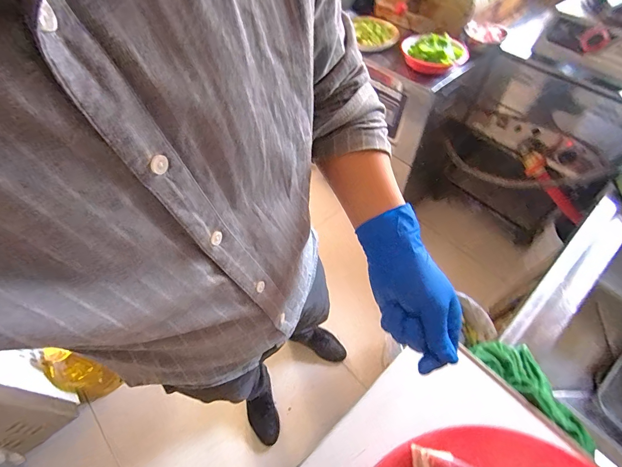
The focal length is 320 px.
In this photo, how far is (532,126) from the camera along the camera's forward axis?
1.263m

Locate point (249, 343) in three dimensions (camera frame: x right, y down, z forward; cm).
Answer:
(-6.9, 12.3, 35.5)

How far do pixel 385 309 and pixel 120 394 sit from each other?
4.401 feet

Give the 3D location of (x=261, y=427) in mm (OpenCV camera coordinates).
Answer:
(-180, 704, 1156)

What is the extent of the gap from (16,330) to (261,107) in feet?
0.616

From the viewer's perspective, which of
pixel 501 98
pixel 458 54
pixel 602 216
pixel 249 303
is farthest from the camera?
pixel 501 98

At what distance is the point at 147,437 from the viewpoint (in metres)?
1.154

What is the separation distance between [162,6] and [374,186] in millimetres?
249

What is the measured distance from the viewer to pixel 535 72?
1.167 m

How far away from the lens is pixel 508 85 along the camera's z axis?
1.290 metres

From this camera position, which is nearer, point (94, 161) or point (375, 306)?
point (94, 161)

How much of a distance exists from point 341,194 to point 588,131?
130.9 centimetres

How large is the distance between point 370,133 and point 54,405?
1273 mm

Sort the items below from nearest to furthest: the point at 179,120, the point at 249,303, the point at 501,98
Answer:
the point at 179,120, the point at 249,303, the point at 501,98

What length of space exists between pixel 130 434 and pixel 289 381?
1.993ft

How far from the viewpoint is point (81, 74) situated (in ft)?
0.456

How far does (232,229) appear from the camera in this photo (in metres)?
0.266

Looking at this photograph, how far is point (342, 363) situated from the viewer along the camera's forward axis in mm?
1295

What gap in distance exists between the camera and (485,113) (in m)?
1.410

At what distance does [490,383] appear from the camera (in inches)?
17.96

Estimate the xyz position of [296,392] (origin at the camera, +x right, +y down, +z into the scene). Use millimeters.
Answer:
(-58, 619, 1241)

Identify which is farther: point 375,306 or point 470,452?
point 375,306

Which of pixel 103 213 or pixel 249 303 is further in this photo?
pixel 249 303
